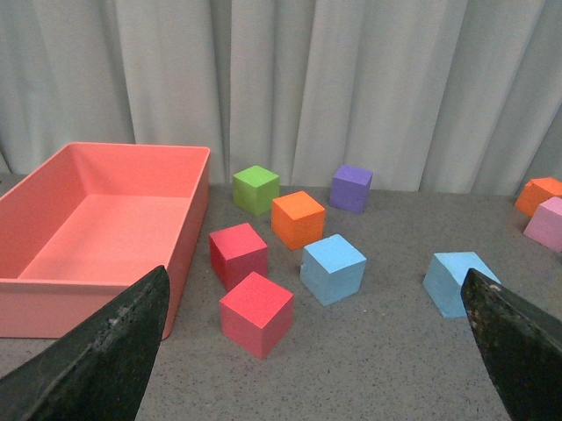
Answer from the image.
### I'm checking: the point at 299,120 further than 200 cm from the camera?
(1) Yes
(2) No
(2)

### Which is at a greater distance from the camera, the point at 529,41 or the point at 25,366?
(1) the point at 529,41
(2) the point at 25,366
(1)

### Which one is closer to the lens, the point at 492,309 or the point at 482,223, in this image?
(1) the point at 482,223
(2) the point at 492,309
(2)

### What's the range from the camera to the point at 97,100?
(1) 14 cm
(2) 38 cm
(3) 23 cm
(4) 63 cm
(4)

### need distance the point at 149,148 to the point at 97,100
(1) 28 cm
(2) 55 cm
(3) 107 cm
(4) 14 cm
(4)

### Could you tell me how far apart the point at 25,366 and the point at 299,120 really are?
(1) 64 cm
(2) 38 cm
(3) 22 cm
(1)

